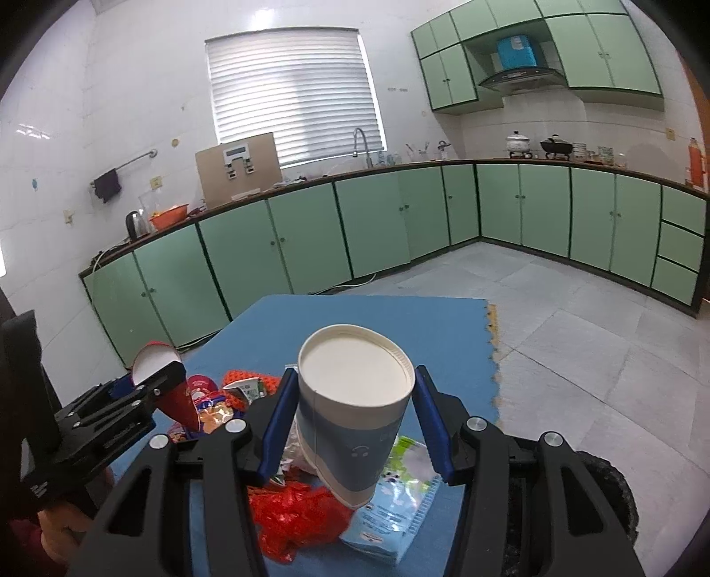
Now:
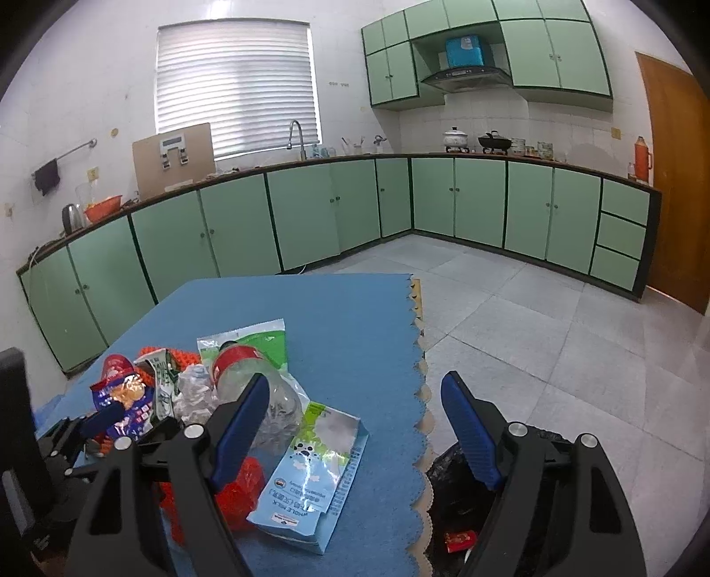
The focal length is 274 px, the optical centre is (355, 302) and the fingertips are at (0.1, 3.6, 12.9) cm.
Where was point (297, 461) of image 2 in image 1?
[385, 488]
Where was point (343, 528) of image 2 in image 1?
[417, 545]
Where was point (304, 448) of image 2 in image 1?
[391, 476]
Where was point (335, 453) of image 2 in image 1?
[418, 481]
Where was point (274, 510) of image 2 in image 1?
[363, 529]
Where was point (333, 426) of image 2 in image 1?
[419, 458]
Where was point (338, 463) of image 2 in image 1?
[420, 490]
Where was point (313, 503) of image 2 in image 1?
[396, 524]
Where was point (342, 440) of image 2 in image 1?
[425, 470]
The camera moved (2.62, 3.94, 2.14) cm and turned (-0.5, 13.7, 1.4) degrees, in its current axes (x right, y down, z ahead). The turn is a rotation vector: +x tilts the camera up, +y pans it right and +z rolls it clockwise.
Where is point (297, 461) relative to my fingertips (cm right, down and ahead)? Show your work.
Match in image 1: (385, 488)
Lens distortion: too large to triangulate
Depth by eye ≈ 18.0 cm
Right of the camera ≈ -4.4 cm
Down from the camera ≈ 12.1 cm
From the fingertips = (right, down, depth) - fingertips = (-4.4, 12.1, 18.0) - (0.1, 3.6, 12.9) = (-4.5, 8.5, 5.1) cm
Between the fingers? no
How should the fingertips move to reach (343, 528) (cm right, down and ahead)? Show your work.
Match in image 1: (417, 545)
Lens distortion: too large to triangulate
Depth by eye ≈ 14.3 cm
Right of the camera ≈ -0.9 cm
Down from the camera ≈ 15.8 cm
From the fingertips = (right, down, depth) - fingertips = (-0.9, 15.8, 14.3) - (0.1, 3.6, 12.9) = (-1.0, 12.2, 1.4) cm
Between the fingers? no
